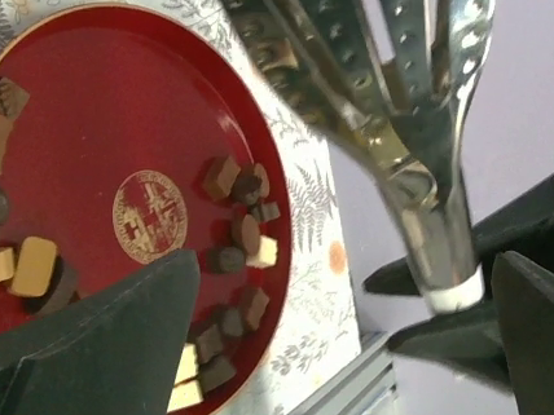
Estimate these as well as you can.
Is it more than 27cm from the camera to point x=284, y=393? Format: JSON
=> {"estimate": true}
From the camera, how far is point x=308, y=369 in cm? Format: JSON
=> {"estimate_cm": 58.2}
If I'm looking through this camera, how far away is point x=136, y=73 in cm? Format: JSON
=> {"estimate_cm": 43.4}
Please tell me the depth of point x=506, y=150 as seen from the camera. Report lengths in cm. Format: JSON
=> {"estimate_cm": 63.0}
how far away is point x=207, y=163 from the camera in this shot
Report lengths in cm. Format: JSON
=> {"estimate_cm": 48.7}
